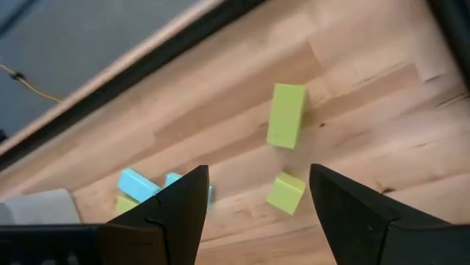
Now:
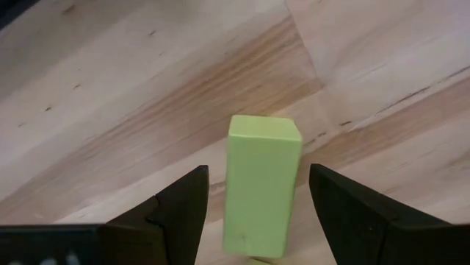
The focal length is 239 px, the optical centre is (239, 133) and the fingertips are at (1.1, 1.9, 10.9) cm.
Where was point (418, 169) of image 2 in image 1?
[379, 120]
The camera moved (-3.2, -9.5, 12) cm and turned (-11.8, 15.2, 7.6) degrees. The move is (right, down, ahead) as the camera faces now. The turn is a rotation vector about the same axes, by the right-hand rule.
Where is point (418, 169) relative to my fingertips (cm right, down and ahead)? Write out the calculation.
In image 1: (379, 120)
Lens distortion: small
Without the rotation = (379, 120) rotated by (11.8, -15.2, -7.6) degrees = (302, 60)
Parallax in x = 302 - 418 = -116 px
Pixels from centre = 302 - 239 = 63 px
Depth = (focal length · move right - pixels from centre · move ahead) / parallax = (239 · (-3.2) - 63 · 12) / (-116) = (-764.8 - 756) / (-116) = -1520.8 / (-116) = 13.1 cm
Right of the camera = (x - centre x) · depth / focal length = (418 - 239) · 13.1 / 239 = 9.8 cm
Down from the camera = (y - centre y) · depth / focal length = (169 - 133) · 13.1 / 239 = 2.0 cm
Offset = (right, down, depth) - fingertips = (9.8, 2.0, 13.1) - (1.1, 1.9, 10.9) = (8.7, 0.1, 2.2) cm
Between the fingers? no
